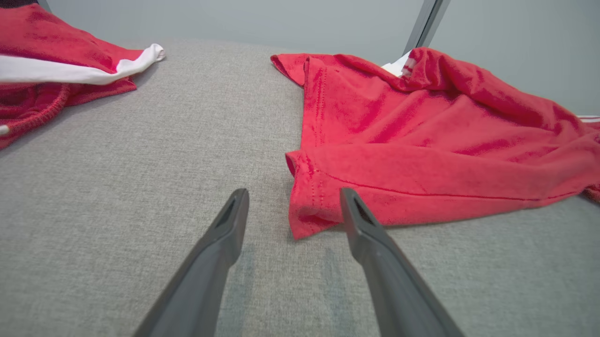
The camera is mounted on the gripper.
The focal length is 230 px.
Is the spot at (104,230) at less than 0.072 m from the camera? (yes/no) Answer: No
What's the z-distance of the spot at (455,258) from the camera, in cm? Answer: Approximately 14.1 cm
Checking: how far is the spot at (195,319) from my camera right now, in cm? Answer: Approximately 5.7 cm
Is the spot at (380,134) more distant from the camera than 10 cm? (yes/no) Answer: Yes
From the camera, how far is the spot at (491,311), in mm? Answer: Approximately 125 mm
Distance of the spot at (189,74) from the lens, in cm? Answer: Approximately 25.5 cm
